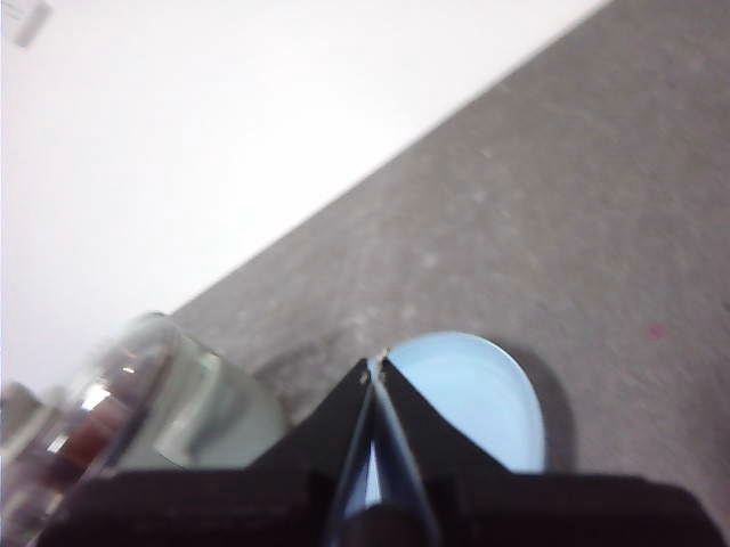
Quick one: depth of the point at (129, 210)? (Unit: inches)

36.5 in

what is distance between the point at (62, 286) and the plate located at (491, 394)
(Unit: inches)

39.8 in

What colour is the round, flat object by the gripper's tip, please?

Light blue

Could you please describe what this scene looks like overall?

The view is tilted and looks past a dark gripper towards a mottled surface, with a bright, pale area beyond its edge. A rounded, smooth object lies just past the gripper's tip. Some blurry, shiny and see-through-looking items are at the lower left.

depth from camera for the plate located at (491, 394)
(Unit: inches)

13.0 in

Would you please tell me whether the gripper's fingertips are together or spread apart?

The fingertips appear to be together at the tip.

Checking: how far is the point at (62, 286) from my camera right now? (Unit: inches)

41.3 in

